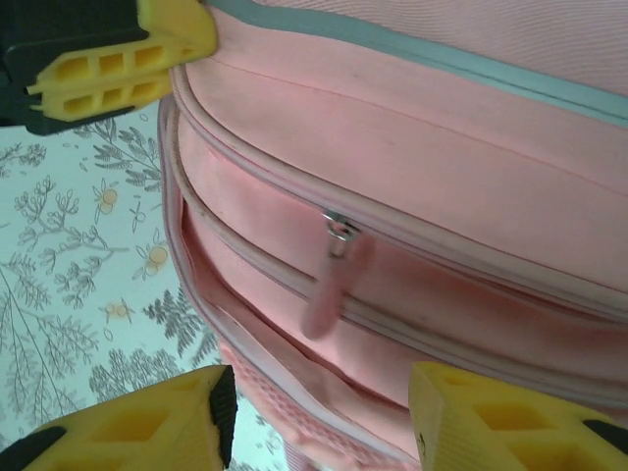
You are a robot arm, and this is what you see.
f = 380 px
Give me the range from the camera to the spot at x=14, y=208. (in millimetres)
It's roughly 277mm from the lens.
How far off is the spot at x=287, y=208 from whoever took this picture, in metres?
The spot at x=287, y=208 sits about 0.14m away.
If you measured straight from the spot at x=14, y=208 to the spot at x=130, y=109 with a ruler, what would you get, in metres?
Roughly 0.20m in a straight line.
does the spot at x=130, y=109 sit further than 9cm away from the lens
yes
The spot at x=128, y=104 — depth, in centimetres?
14cm from the camera.
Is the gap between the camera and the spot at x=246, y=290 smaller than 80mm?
no
